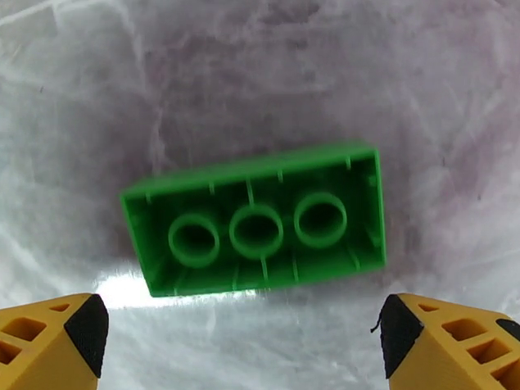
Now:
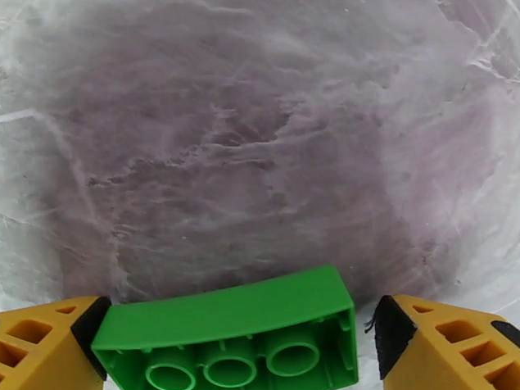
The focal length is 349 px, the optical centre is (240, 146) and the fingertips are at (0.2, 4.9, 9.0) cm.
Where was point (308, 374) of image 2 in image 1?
[334, 249]
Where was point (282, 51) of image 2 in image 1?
out of view
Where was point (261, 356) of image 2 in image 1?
[288, 219]
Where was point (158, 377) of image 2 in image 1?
[181, 242]
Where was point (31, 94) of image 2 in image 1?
out of view
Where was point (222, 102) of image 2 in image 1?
out of view
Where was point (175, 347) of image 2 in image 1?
[206, 189]
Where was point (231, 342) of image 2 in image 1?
[259, 193]
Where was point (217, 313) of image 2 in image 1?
[249, 164]
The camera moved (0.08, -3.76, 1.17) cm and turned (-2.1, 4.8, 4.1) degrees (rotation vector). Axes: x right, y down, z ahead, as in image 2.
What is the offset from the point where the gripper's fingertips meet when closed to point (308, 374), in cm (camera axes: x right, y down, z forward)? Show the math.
Same point in image 1: (334, 249)
Lens distortion: too large to triangulate
Estimated depth ≈ 7.5 cm
Right of the camera ≈ 1.8 cm
Down from the camera ≈ 6.0 cm
Offset = (right, down, depth) - fingertips = (1.8, 6.0, 7.5) - (0.2, 4.9, 9.0) = (1.6, 1.1, -1.5) cm
Would closing now pinch that exact spot? yes
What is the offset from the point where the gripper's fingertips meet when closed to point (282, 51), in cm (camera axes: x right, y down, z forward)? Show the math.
Same point in image 1: out of view, so can't triangulate
Estimated depth ≈ 7.7 cm
Right of the camera = (x - centre x) × depth / focal length = (282 - 240) × 7.7 / 349 = 0.9 cm
Down from the camera = (y - centre y) × depth / focal length = (51 - 146) × 7.7 / 349 = -2.1 cm
Offset = (right, down, depth) - fingertips = (0.9, -2.1, 7.7) - (0.2, 4.9, 9.0) = (0.7, -7.0, -1.3) cm
Would closing now pinch that exact spot? no
